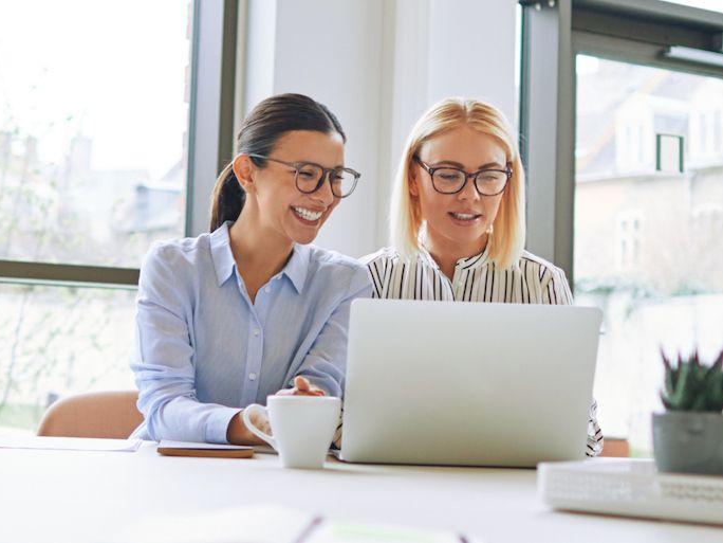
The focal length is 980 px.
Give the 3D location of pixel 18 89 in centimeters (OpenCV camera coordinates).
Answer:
(-103, -54, 293)

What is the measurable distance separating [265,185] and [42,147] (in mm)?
1155

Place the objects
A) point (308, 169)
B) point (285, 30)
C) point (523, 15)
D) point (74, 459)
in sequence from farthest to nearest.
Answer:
point (523, 15) > point (285, 30) > point (308, 169) > point (74, 459)

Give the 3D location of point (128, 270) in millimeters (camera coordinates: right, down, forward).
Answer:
(-700, -3, 2936)

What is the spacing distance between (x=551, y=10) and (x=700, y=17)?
63cm

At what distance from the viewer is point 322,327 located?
2.01 metres

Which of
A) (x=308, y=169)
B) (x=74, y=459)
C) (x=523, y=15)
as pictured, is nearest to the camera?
(x=74, y=459)

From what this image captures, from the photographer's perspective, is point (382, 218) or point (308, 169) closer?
point (308, 169)

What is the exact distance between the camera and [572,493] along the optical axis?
98 centimetres

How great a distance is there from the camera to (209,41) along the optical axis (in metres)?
3.05

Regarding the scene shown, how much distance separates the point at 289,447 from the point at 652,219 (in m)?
2.56

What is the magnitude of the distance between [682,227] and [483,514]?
9.35 feet

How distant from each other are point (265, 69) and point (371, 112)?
0.35 meters

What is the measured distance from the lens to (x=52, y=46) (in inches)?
117

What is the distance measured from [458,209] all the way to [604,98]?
1621mm

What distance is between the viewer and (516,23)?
3.18m

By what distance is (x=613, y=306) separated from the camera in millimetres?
3480

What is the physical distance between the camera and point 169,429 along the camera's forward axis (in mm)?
1717

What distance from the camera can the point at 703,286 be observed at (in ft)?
11.9

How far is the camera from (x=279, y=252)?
2.08 metres

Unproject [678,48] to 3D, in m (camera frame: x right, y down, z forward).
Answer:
(1.13, -0.80, 3.48)

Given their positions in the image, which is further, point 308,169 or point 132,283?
point 132,283

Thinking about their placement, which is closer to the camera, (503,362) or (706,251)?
(503,362)
